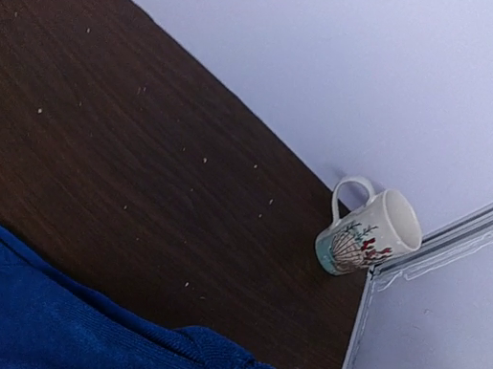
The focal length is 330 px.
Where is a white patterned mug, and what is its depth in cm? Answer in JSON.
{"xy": [381, 230], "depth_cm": 39.6}
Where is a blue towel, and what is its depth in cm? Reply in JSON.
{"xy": [83, 364], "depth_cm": 19.8}
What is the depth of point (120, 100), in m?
0.38
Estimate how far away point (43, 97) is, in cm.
30.2
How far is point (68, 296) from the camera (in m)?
0.22
